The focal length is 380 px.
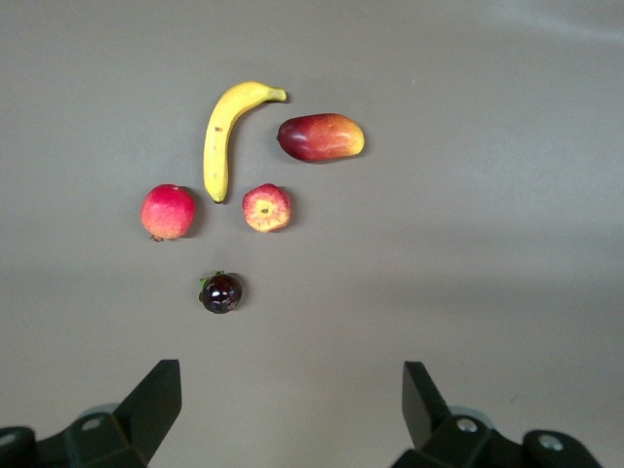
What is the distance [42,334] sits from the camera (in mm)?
625

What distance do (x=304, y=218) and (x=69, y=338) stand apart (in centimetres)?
44.1

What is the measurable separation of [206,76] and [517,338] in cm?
63.3

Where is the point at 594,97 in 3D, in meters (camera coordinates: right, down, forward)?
(0.410, -0.208, 0.551)

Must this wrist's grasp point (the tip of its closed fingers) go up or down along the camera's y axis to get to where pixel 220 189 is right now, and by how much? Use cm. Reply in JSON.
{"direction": "up", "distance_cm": 13.4}

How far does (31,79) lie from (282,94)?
1.274 feet

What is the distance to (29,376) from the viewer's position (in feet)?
2.082

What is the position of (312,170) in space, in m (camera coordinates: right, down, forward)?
(-0.004, -0.104, 0.578)

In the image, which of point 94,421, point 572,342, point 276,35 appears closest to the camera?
point 94,421

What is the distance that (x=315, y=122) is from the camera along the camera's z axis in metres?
0.522

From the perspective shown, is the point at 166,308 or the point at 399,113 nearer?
the point at 399,113

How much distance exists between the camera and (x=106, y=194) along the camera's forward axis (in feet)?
1.945

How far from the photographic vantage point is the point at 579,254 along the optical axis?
0.578m

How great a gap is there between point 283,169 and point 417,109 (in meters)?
0.220

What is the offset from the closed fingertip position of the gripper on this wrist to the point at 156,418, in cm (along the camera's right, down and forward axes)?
(-4.4, 0.0, -3.6)

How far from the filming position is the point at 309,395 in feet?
2.041

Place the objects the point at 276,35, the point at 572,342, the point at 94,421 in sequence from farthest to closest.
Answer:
the point at 572,342, the point at 276,35, the point at 94,421

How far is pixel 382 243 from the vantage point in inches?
23.14

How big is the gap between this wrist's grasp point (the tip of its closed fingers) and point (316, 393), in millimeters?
497

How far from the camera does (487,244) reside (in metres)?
0.582

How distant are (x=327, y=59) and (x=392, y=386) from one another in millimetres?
521

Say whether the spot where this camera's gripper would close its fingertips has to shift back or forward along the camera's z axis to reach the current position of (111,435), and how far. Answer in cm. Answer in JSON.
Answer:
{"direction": "back", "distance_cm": 6.5}

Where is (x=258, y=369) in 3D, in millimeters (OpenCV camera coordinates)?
(-92, 215, 620)

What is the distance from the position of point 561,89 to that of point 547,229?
8.18 inches

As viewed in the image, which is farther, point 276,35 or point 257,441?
point 257,441

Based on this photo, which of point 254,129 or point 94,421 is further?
point 254,129

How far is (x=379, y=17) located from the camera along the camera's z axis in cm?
54.7
